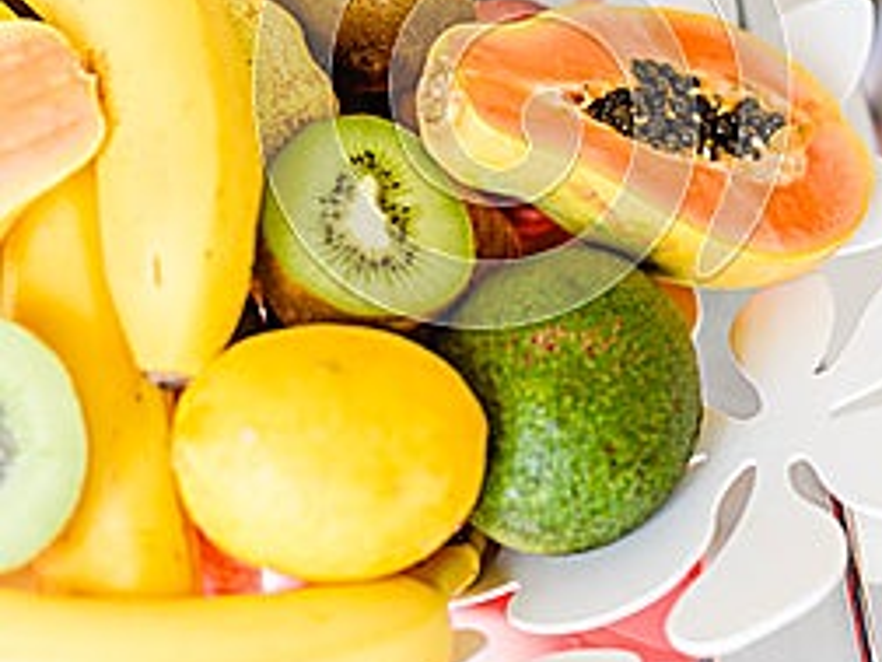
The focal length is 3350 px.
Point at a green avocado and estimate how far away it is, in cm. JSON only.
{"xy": [575, 397], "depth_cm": 87.3}
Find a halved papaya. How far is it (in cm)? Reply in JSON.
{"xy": [652, 138], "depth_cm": 91.1}
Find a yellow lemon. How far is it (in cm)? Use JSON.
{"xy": [330, 450], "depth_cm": 83.1}
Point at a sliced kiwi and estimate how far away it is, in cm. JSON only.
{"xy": [362, 225], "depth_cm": 87.9}
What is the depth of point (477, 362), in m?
0.882
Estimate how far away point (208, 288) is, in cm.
86.2
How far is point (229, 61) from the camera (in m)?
0.890
